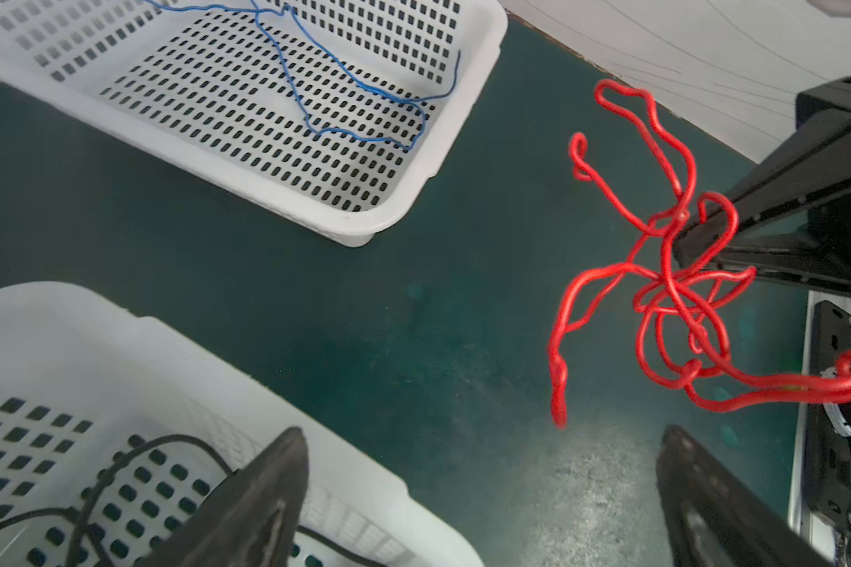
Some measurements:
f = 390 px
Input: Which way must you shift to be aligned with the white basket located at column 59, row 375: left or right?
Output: left
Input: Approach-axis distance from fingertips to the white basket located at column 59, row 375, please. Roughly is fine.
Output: 9 cm
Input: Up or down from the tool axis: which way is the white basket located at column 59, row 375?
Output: down
